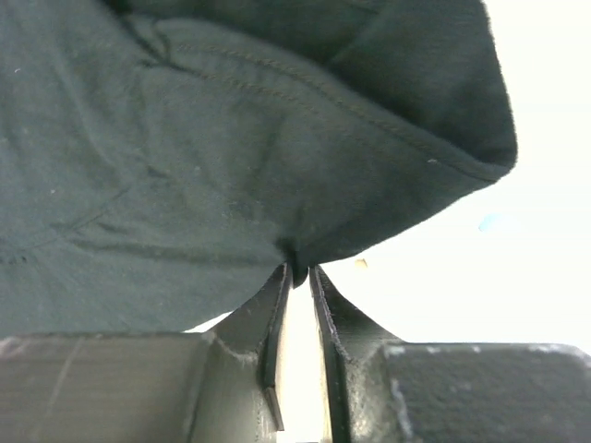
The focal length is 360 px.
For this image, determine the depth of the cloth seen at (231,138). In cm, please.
13.0 cm
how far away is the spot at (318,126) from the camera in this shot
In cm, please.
12.0 cm
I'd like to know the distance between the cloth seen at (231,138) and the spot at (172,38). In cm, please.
3.7 cm
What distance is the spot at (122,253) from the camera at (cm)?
18.8 cm
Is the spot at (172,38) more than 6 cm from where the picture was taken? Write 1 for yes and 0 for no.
1
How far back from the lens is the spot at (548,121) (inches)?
4.0 in
